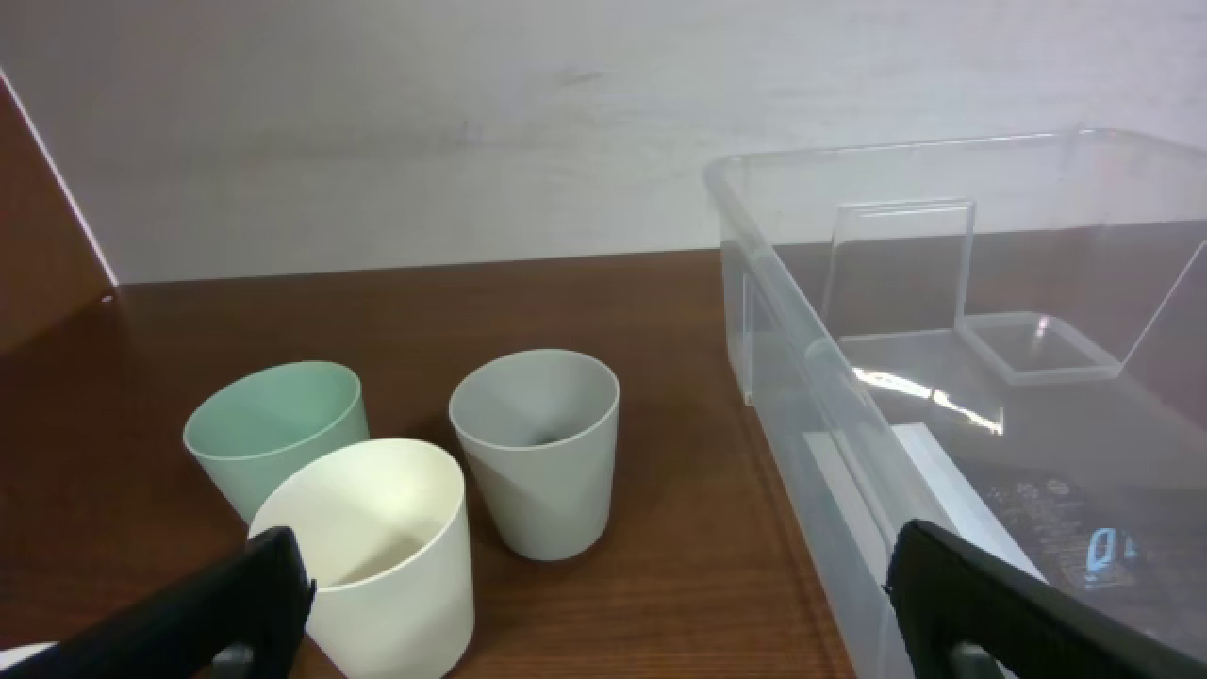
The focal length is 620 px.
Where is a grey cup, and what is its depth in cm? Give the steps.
Location: (534, 406)
Endpoints: (515, 356), (591, 542)
Apparent size = √((591 − 515)² + (542 − 356)²) = 201 px
Actual size ≈ 9.9 cm
Distance = focal length × actual size / apparent size = 620 × 9.9 / 201 = 30.5 cm
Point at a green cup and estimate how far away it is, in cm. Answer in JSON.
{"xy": [278, 417], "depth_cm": 32.2}
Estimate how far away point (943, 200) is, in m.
0.418
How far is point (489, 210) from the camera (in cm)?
61.2
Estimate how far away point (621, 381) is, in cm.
43.3
